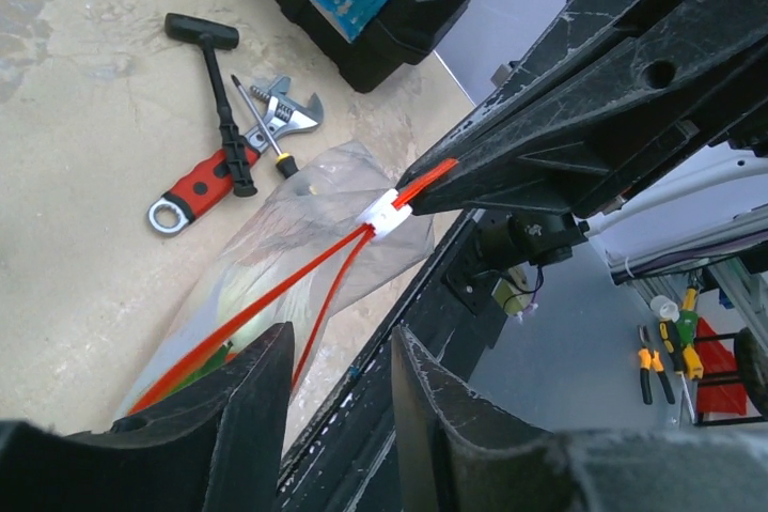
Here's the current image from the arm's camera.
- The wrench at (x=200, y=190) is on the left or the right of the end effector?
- Hmm, left.
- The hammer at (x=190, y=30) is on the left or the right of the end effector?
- Hmm, left.
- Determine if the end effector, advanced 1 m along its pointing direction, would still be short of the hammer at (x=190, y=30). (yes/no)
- No.
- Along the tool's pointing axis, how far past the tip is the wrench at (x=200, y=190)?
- I'd say 24.5 cm.
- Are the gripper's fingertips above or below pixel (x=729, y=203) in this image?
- In the image, the gripper's fingertips are below pixel (x=729, y=203).
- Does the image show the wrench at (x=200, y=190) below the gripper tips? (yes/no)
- No.
